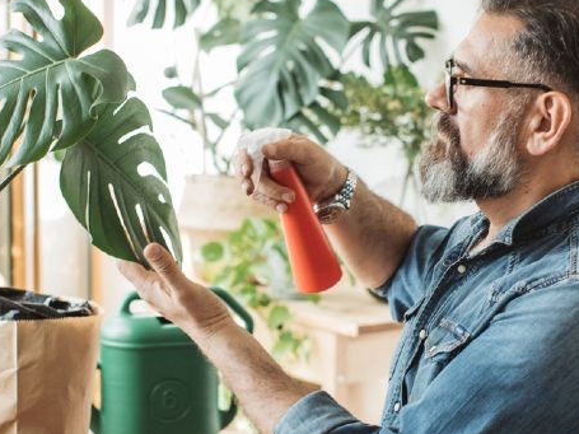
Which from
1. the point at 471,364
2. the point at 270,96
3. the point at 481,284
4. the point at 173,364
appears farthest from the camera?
the point at 270,96

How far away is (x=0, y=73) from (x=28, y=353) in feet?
1.26

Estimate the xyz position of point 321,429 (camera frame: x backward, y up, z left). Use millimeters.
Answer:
(-1185, -258, -39)

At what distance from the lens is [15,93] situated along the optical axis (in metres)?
1.26

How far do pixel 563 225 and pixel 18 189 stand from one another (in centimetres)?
202

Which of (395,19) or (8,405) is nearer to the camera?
(8,405)

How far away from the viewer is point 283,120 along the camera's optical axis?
278 centimetres

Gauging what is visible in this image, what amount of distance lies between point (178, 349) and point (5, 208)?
1.49m

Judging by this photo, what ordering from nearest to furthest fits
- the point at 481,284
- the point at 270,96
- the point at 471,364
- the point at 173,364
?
the point at 471,364, the point at 481,284, the point at 173,364, the point at 270,96

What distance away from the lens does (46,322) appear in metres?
1.32

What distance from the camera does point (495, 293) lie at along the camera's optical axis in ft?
4.18

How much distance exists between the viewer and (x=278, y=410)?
4.07 ft

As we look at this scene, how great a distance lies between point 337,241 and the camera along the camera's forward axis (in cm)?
179

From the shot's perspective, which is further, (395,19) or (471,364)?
(395,19)

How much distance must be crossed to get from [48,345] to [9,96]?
0.34 m

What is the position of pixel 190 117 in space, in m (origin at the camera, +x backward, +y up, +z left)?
(-3.31, 0.34, 0.34)

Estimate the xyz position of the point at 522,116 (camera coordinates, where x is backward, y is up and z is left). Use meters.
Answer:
(-1.40, 0.14, -0.33)

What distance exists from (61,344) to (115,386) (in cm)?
31

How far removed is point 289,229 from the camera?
1.44 metres

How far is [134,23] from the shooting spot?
10.3ft

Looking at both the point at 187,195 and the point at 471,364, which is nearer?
the point at 471,364

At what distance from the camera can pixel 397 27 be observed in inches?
113

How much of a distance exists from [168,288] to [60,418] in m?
0.24
